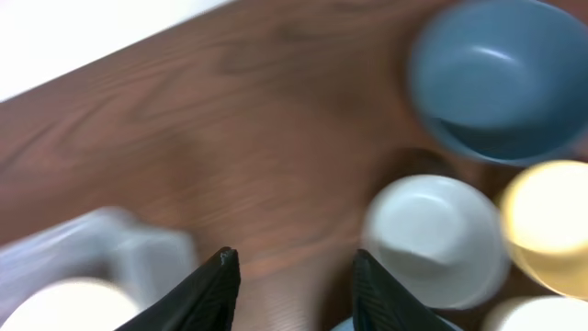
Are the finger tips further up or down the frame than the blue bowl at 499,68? Down.
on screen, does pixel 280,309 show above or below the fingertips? Below.
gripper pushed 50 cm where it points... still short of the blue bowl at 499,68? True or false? False.
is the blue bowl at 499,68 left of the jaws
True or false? False.
